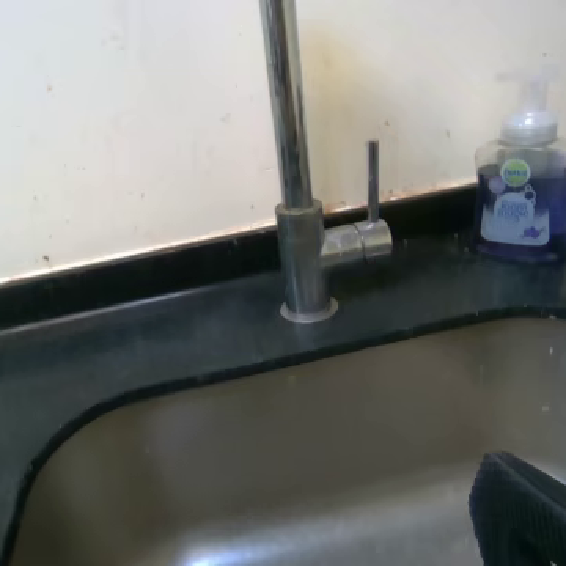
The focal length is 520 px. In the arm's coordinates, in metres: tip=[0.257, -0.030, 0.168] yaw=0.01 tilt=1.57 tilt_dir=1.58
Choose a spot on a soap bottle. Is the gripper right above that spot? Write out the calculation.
Soap bottle: at (527, 186)
Spot straight below the gripper: below the picture
Error right in the picture ≈ 0.236 m
Error up in the picture ≈ 0.360 m
Picture right, in the arm's axes = (cos(yaw), sin(yaw)) = (cos(0.01), sin(0.01)) = (1.000, 0.010)
Picture up, in the arm's axes = (-sin(yaw), cos(yaw)) = (-0.010, 1.000)
Move = error right × picture right + error up × picture up = 0.236 × (1.000, 0.010) + 0.360 × (-0.010, 1.000) = (0.232, 0.362) m
Target = tip + move = (0.257, -0.030) + (0.232, 0.362) = (0.489, 0.332) m
Length of the move = √(0.232² + 0.362²) = 0.430 m
Lined up (within 0.02 m)? 0.430 ≥ 0.02, so no
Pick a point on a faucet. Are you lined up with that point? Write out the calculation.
Faucet: at (291, 173)
Spot straight below the gripper: below the picture
Error right in the picture ≈ 0.038 m
Error up in the picture ≈ 0.305 m
Picture right, in the arm's axes = (cos(yaw), sin(yaw)) = (cos(0.01), sin(0.01)) = (1.000, 0.010)
Picture up, in the arm's axes = (-sin(yaw), cos(yaw)) = (-0.010, 1.000)
Move = error right × picture right + error up × picture up = 0.038 × (1.000, 0.010) + 0.305 × (-0.010, 1.000) = (0.035, 0.305) m
Target = tip + move = (0.257, -0.030) + (0.035, 0.305) = (0.292, 0.275) m
Length of the move = √(0.035² + 0.305²) = 0.307 m
Lined up (within 0.02 m)? 0.307 ≥ 0.02, so no
